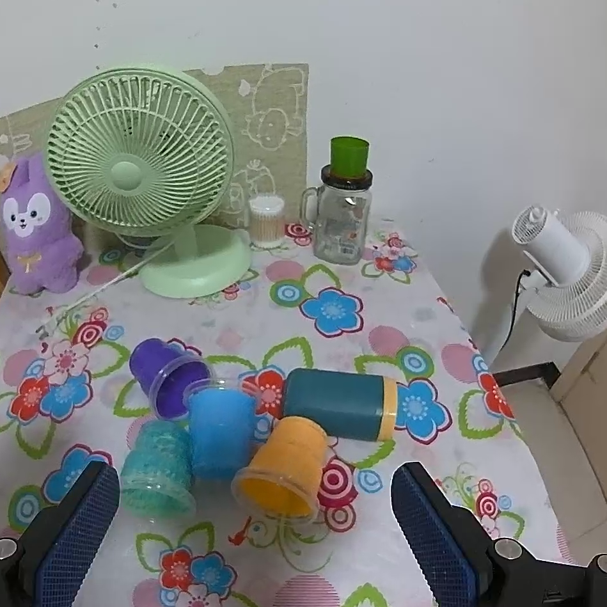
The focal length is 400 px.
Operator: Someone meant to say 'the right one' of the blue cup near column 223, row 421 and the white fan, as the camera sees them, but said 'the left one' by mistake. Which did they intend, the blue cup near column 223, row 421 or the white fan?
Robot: the white fan
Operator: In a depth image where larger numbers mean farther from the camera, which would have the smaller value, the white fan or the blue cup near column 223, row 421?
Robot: the blue cup
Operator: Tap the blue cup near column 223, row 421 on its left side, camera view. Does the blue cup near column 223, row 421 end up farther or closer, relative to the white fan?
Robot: closer
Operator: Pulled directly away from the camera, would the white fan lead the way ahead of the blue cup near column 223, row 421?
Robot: yes
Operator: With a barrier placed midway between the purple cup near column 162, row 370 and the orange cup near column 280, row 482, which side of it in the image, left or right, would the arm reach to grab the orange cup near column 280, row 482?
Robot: right
